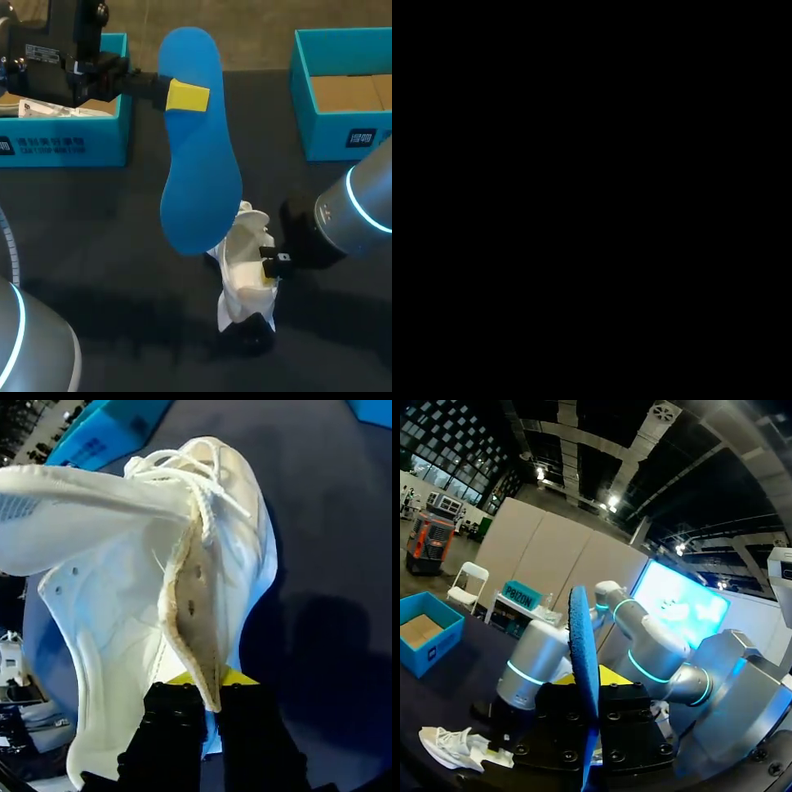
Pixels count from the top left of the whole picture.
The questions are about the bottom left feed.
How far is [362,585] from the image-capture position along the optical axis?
0.135 m

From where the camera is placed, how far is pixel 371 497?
0.131m

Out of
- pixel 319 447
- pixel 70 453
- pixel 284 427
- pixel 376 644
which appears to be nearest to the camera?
pixel 376 644

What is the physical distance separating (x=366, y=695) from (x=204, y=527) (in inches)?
7.81

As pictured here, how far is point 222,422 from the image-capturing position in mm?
241

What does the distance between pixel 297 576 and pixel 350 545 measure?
0.210 feet

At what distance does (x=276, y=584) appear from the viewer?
0.177m

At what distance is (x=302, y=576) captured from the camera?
0.165m

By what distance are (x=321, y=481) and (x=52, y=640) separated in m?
0.598

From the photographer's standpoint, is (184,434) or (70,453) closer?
(184,434)

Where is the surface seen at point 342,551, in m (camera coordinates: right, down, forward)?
(0.136, -0.041, 0.148)

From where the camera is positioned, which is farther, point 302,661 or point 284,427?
point 284,427

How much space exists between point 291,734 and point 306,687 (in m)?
0.053

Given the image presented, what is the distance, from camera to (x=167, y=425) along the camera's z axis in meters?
0.311

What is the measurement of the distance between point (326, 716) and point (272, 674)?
7.3 centimetres

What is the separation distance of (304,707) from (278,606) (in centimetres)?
10.3

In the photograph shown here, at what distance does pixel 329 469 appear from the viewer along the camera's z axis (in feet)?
0.513

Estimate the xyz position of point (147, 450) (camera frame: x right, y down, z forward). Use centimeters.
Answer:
(-10.7, -29.2, 32.0)

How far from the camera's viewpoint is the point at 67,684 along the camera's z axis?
1.140 ft

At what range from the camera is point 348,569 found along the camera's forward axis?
0.143 m

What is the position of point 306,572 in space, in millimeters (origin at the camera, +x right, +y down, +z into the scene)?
(101, -21, 164)

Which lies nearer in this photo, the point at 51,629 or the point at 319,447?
the point at 319,447

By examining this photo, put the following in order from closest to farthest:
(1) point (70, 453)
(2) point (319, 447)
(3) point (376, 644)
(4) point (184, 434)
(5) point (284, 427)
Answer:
(3) point (376, 644) < (2) point (319, 447) < (5) point (284, 427) < (4) point (184, 434) < (1) point (70, 453)
